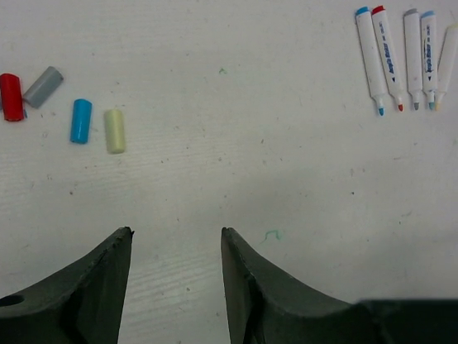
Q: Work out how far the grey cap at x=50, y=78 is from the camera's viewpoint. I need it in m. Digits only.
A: 0.224
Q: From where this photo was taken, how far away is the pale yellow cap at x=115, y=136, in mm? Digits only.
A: 237
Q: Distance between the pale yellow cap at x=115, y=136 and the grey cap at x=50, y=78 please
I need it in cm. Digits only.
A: 5.9
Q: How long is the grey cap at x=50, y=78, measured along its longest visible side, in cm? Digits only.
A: 3.0
